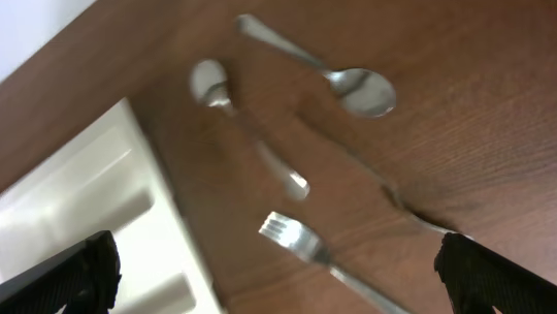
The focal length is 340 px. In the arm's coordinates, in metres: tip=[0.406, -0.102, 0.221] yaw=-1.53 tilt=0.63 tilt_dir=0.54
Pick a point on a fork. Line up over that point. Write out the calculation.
Fork: at (282, 229)
Where the gripper would land: (359, 191)
Gap right in the image ≈ -0.076 m
Gap up in the image ≈ -0.040 m
Image right, in the arm's axes = (cos(yaw), sin(yaw)) = (cos(-1.53), sin(-1.53)) = (0.041, -0.999)
Image up, in the arm's axes = (-sin(yaw), cos(yaw)) = (0.999, 0.041)
Move = gap right * image right + gap up * image up = -0.076 * (0.041, -0.999) + (-0.040) * (0.999, 0.041) = (-0.043, 0.074) m
Target = tip + move = (0.406, -0.102) + (-0.043, 0.074) = (0.363, -0.028) m
Length of the move = sqrt((-0.043)^2 + 0.074^2) = 0.086 m
Lined up before the move (within 0.02 m)? 0.086 >= 0.02, so no
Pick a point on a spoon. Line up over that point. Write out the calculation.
Spoon: at (208, 86)
Where the gripper would land: (359, 191)
Gap right in the image ≈ -0.155 m
Gap up in the image ≈ 0.107 m
Image right, in the arm's axes = (cos(yaw), sin(yaw)) = (cos(-1.53), sin(-1.53)) = (0.041, -0.999)
Image up, in the arm's axes = (-sin(yaw), cos(yaw)) = (0.999, 0.041)
Move = gap right * image right + gap up * image up = -0.155 * (0.041, -0.999) + 0.107 * (0.999, 0.041) = (0.101, 0.159) m
Target = tip + move = (0.406, -0.102) + (0.101, 0.159) = (0.507, 0.057) m
Length of the move = sqrt(0.101^2 + 0.159^2) = 0.188 m
Lined up before the move (within 0.02 m)? 0.188 >= 0.02, so no
